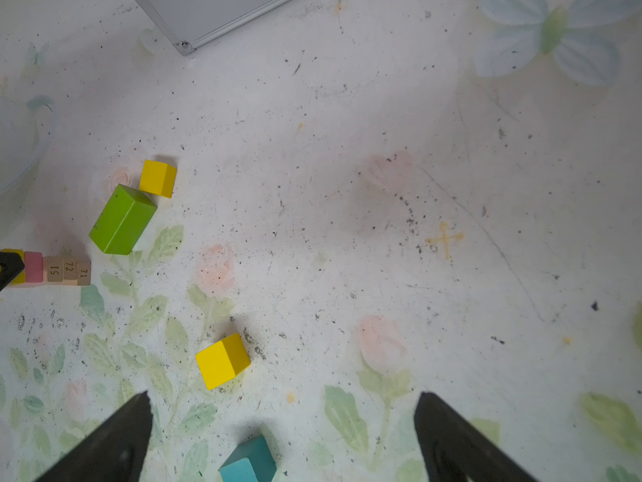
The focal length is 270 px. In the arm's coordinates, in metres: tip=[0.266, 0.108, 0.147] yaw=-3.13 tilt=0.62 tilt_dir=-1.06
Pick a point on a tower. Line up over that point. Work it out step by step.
Tower: pixel (50, 270)
Going straight down, the gripper lands at: (335, 329)
Offset right in the picture ≈ -0.279 m
Offset up in the picture ≈ 0.048 m
Picture right, in the arm's axes = (cos(yaw), sin(yaw)) = (cos(-3.13), sin(-3.13)) = (-1.000, -0.012)
Picture up, in the arm's axes = (-sin(yaw), cos(yaw)) = (0.012, -1.000)
Move = offset right × picture right + offset up × picture up = -0.279 × (-1.000, -0.012) + 0.048 × (0.012, -1.000) = (0.280, -0.045) m
Goal = tip + move = (0.266, 0.108) + (0.280, -0.045) = (0.546, 0.063) m
Length of the move = √(0.280² + (-0.045)²) = 0.284 m
Lined up to begin with (within 0.02 m)? 0.284 ≥ 0.02, so no
